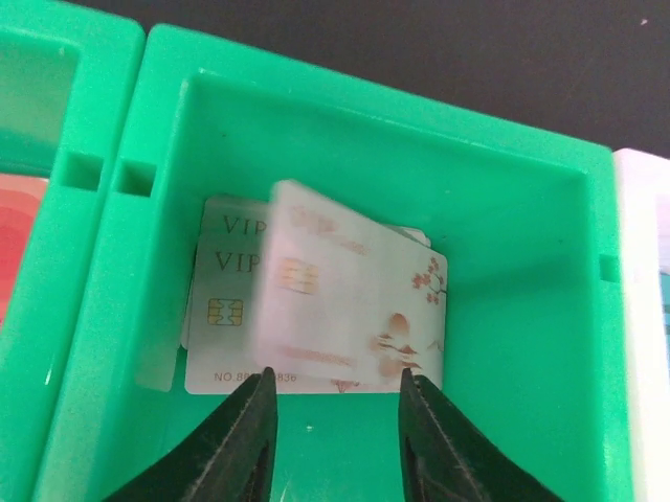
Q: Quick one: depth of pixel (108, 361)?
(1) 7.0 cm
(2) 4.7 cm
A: 1
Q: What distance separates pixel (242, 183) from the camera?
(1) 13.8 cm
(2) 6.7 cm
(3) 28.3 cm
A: 1
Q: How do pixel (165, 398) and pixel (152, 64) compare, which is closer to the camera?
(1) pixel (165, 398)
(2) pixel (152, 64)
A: 2
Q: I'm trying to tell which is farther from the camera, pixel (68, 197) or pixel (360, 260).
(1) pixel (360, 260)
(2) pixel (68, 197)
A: 1
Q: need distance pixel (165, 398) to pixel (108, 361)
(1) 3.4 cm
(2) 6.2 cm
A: 2
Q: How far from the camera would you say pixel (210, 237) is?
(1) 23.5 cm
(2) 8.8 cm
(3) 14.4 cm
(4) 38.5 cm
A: 3
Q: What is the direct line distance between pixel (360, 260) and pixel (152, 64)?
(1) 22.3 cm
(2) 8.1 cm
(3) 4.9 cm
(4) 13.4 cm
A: 2
